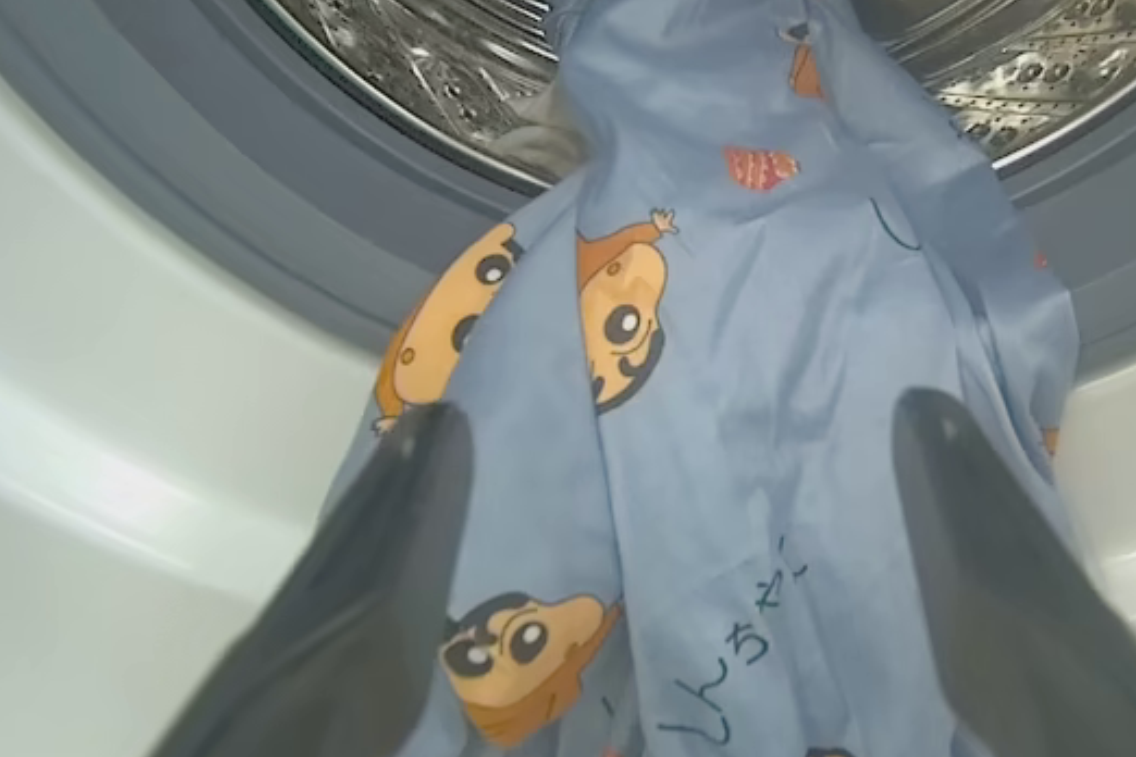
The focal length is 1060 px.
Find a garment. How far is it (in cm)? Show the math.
Position in the image: (677, 331)
Edge pixels: (411, 316), (1056, 432)
Size in pixels = √((1056 - 411)² + (432 - 316)²) = 655 px
Real size ≈ 14.4 cm
Distance from the camera = focal length × real size / size in pixels = 1060 × 14.4 / 655 = 23.3 cm
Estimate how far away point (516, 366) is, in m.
0.210
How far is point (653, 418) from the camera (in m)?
0.210
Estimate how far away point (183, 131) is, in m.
0.209
